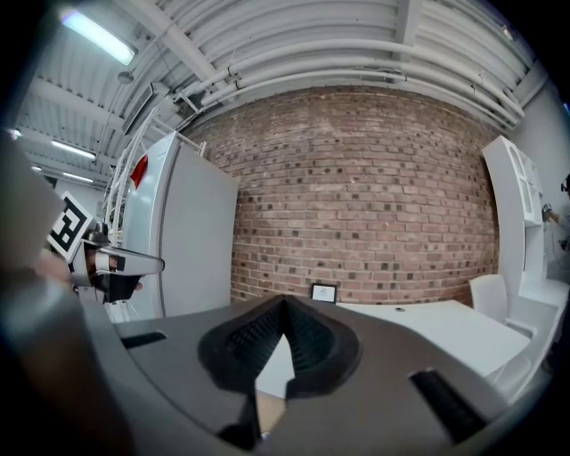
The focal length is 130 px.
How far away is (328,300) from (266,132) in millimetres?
1348

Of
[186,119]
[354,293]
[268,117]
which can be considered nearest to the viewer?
[354,293]

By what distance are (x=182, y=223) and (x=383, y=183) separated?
1138mm

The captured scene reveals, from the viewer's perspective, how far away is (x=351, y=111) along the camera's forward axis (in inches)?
32.26

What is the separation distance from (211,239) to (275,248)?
0.400 metres

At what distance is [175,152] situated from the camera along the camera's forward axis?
0.433 metres

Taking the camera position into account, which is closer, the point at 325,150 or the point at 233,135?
the point at 325,150

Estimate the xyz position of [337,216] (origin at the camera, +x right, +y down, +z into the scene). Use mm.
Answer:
(312, -73, 787)

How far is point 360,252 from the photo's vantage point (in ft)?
2.403

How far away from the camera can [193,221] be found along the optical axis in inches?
22.83

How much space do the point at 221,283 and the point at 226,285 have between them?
67mm

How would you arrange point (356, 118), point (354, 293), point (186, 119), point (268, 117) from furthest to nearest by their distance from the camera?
point (186, 119) > point (268, 117) > point (356, 118) > point (354, 293)

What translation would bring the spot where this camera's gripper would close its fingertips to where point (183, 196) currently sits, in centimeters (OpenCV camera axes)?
(-45.9, -19.9, 40.1)

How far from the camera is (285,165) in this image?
916 millimetres

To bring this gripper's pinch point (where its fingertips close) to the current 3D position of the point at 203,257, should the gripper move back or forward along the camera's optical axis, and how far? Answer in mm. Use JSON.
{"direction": "forward", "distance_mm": 542}

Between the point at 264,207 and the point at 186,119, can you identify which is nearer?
the point at 264,207

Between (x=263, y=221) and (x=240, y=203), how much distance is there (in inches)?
9.61

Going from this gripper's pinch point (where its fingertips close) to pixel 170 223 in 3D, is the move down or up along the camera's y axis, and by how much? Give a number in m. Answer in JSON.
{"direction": "up", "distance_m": 0.073}

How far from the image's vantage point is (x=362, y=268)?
720 mm

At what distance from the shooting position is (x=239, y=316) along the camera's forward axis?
2.63 inches

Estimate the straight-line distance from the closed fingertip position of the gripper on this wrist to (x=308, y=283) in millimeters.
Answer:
763

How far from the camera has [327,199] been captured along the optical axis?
81.4cm

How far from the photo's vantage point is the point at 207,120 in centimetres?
130.5

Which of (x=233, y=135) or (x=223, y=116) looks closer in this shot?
(x=233, y=135)

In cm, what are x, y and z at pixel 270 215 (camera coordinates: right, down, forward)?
(-11.3, -8.8, 90.9)

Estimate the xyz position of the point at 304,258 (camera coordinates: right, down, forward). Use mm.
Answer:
(108, 186, 820)

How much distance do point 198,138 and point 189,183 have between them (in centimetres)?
134.5
